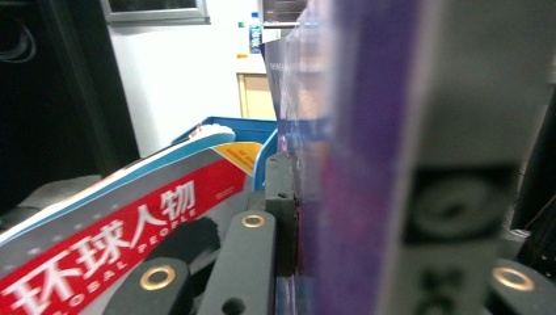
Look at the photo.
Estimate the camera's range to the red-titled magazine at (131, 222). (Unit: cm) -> That's 19.0 cm.
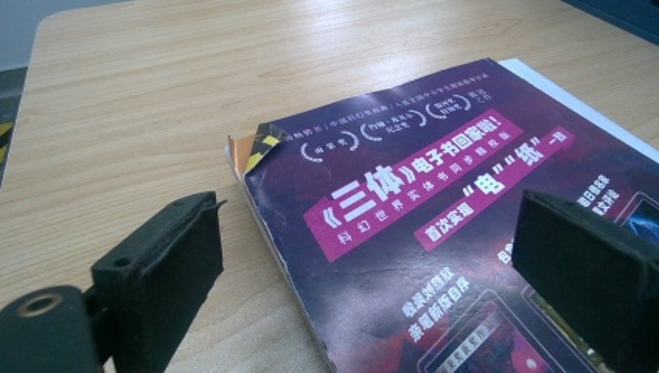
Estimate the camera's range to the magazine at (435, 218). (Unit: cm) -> That's 14.4 cm.
